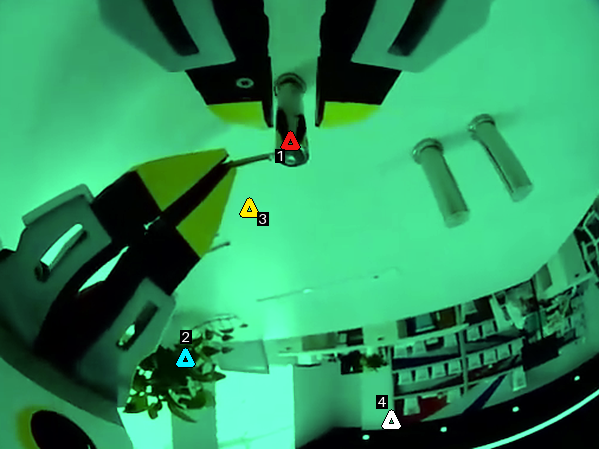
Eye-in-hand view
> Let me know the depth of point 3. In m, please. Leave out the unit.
0.23
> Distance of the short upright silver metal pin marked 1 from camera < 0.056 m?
no
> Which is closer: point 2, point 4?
point 2
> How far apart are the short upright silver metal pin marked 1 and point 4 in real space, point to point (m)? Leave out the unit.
5.76
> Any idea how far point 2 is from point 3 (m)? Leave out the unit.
0.63
